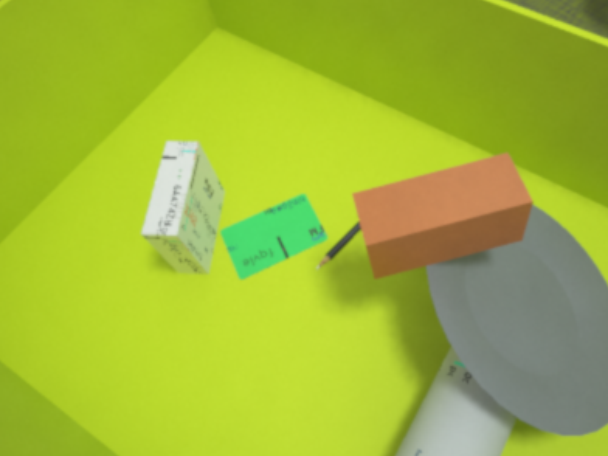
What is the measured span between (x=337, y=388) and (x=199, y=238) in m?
0.165

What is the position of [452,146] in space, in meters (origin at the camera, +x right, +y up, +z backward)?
(0.147, 0.081, -0.484)

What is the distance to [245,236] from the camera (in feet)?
1.533

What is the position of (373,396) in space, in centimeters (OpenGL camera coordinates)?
(5.5, -13.1, -39.8)

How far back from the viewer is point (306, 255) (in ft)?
1.488

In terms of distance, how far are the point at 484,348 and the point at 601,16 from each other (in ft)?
1.470

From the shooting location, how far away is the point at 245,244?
18.27 inches

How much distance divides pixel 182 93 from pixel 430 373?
1.240 ft

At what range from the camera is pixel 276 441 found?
0.394 m

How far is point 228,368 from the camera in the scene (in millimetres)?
421

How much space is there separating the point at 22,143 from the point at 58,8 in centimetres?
11.9

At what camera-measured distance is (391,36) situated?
425mm

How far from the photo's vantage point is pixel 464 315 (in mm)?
330

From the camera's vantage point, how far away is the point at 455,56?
1.311 ft

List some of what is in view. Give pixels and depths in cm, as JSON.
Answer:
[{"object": "plate", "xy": [537, 328], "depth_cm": 35.7}, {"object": "jar", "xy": [450, 452], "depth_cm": 32.1}, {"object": "box", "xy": [185, 208], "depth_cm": 39.4}]
